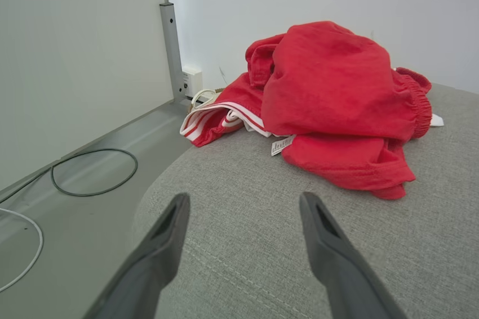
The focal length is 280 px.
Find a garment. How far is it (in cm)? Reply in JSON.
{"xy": [320, 91], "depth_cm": 23.9}
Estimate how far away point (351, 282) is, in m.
0.069
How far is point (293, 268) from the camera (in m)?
0.195
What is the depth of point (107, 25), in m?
0.653
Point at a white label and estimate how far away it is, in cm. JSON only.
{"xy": [277, 147], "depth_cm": 28.3}
